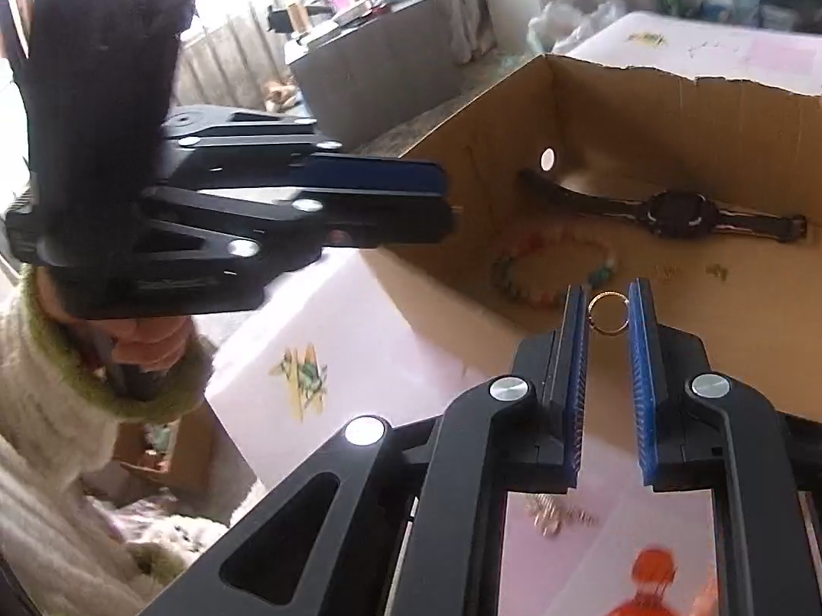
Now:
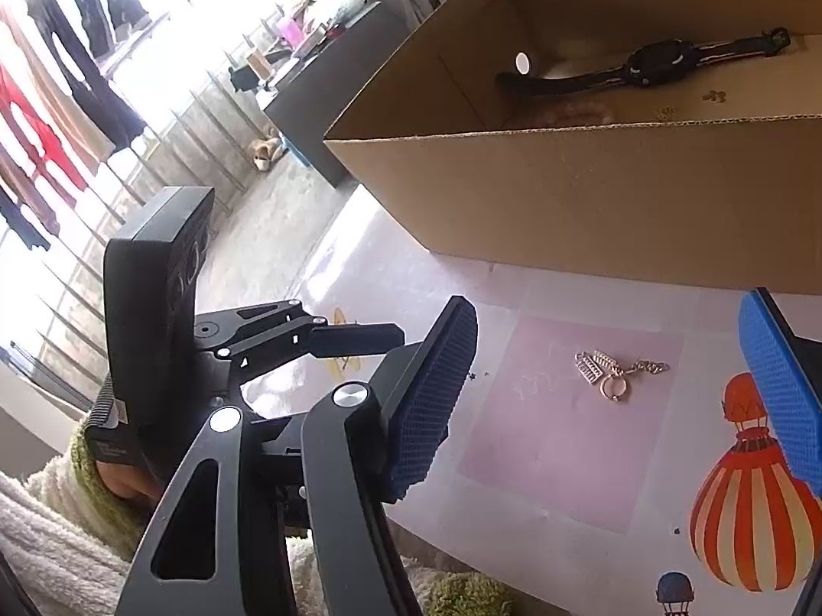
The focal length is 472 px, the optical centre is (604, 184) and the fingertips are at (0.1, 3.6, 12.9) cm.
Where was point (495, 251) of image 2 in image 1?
[472, 361]
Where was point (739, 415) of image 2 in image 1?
[643, 578]
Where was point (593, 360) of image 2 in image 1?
[534, 496]
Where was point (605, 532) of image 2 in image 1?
out of view
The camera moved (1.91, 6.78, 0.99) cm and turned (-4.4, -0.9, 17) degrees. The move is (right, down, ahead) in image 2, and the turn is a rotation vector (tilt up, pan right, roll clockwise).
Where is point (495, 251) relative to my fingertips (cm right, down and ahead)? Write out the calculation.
In image 1: (472, 361)
Lens distortion: too large to triangulate
Estimated depth ≈ 26.4 cm
Right of the camera = (x - centre x) * depth / focal length = (495 - 604) * 26.4 / 472 = -6.1 cm
Down from the camera = (y - centre y) * depth / focal length = (251 - 184) * 26.4 / 472 = 3.7 cm
Offset = (right, down, depth) - fingertips = (-6.1, 3.7, 26.4) - (0.1, 3.6, 12.9) = (-6.2, 0.1, 13.5) cm
Would the fingertips close on that exact spot? no
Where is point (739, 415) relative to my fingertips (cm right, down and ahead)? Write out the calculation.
In image 1: (643, 578)
Lens distortion: too large to triangulate
Estimated depth ≈ 17.1 cm
Right of the camera ≈ 5.5 cm
Down from the camera ≈ 9.5 cm
Offset = (right, down, depth) - fingertips = (5.5, 9.5, 17.1) - (0.1, 3.6, 12.9) = (5.4, 5.9, 4.2) cm
Would the fingertips close on that exact spot? no
